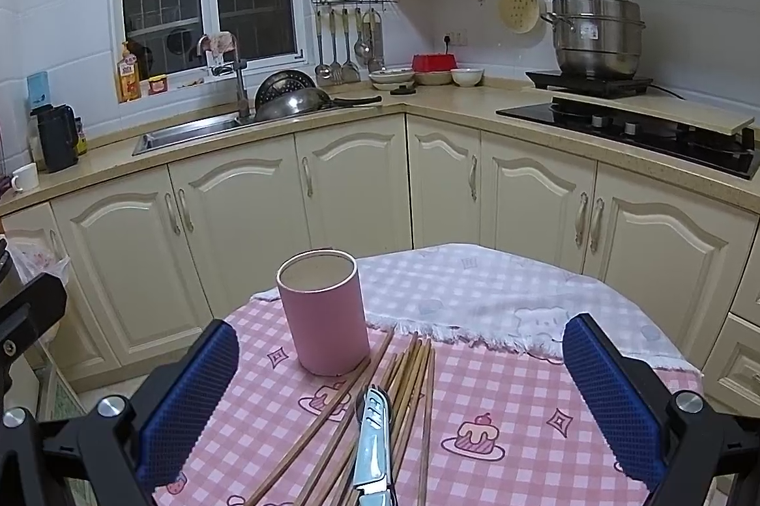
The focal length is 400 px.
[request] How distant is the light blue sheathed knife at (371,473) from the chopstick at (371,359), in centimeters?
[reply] 15.6
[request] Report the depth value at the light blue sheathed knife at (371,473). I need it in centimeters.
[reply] 26.4
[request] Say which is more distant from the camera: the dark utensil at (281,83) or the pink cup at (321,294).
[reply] dark utensil
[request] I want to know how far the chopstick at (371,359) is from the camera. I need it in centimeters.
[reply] 41.3
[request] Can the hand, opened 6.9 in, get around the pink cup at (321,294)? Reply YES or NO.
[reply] YES.
